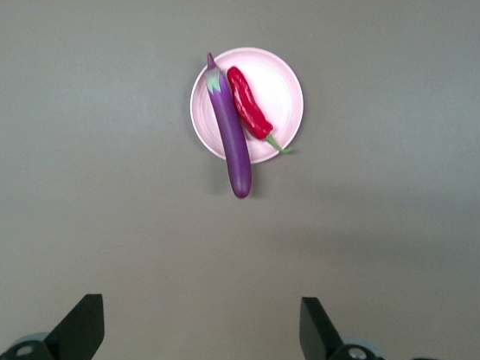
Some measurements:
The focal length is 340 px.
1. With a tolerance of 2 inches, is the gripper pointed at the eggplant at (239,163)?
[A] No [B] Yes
[A] No
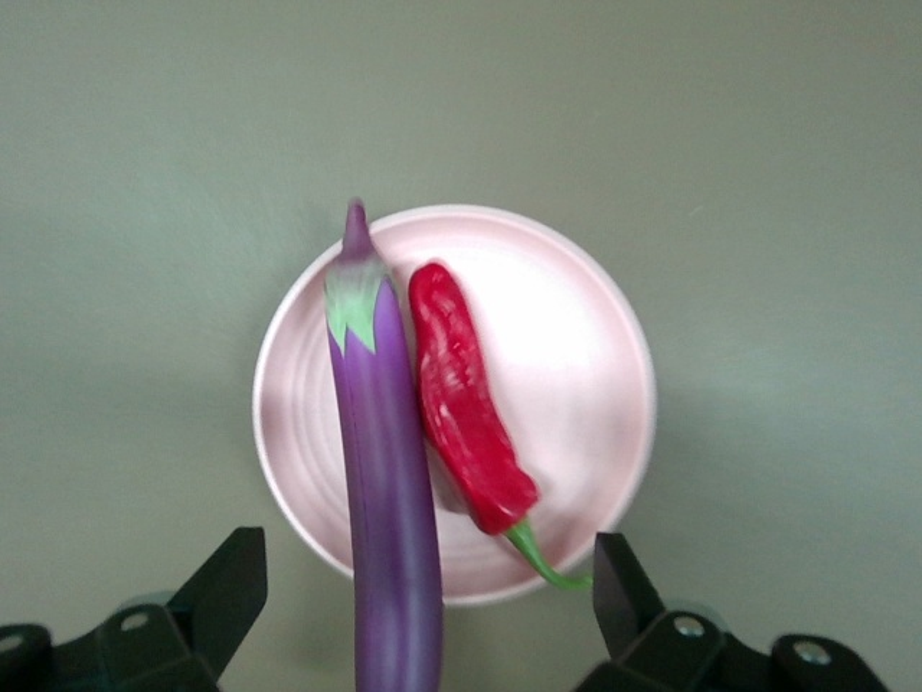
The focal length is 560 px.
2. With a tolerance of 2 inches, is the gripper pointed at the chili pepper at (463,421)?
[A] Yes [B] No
[A] Yes
